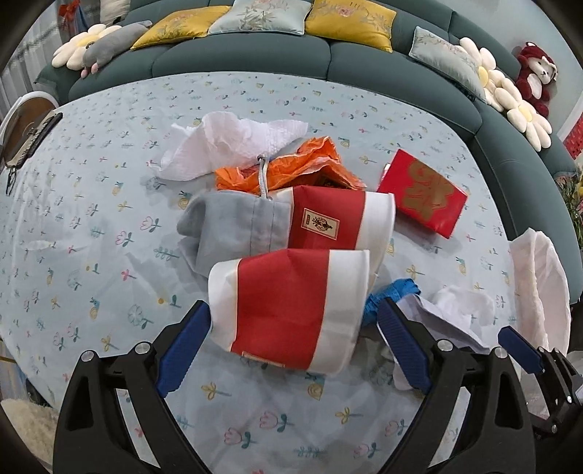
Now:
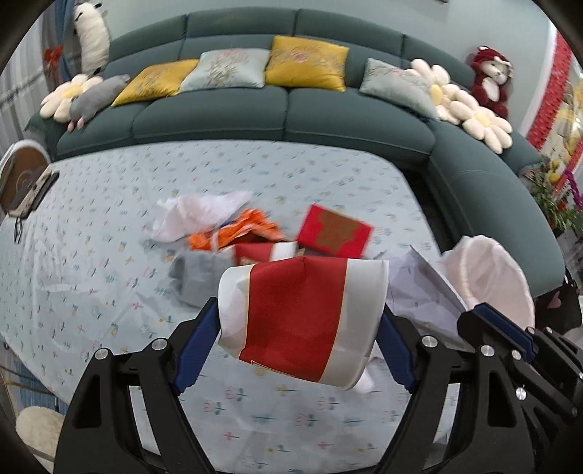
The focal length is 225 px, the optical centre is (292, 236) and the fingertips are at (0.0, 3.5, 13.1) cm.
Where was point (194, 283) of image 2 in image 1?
[220, 245]
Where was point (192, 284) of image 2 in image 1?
[216, 247]
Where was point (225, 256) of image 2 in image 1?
[279, 202]
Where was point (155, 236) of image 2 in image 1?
[163, 171]
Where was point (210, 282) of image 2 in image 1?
[248, 245]
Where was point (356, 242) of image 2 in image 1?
[450, 210]
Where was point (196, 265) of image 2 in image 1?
[228, 216]
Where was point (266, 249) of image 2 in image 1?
[348, 197]
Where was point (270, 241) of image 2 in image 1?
[352, 188]
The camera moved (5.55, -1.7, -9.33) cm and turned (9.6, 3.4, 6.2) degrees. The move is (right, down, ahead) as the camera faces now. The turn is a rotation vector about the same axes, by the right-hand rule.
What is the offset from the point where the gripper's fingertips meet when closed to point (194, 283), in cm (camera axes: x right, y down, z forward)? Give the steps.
Match in image 1: (220, 245)
Lens distortion: too large to triangulate
Depth by eye: about 22.5 cm
Right of the camera: about -10.7 cm
Down from the camera: about 5.0 cm
Offset = (right, down, depth) - fingertips = (-10.7, 5.0, 22.5) - (0.0, 3.5, 13.1) = (-10.7, 1.5, 9.4) cm
Between the fingers? no
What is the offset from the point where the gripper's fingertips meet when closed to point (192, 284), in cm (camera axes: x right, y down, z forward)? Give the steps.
Match in image 1: (216, 247)
Lens distortion: too large to triangulate
Depth by eye: about 22.5 cm
Right of the camera: about -11.0 cm
Down from the camera: about 5.2 cm
Offset = (right, down, depth) - fingertips = (-11.0, 5.2, 22.5) - (0.0, 3.5, 13.1) = (-11.0, 1.7, 9.4) cm
Between the fingers? no
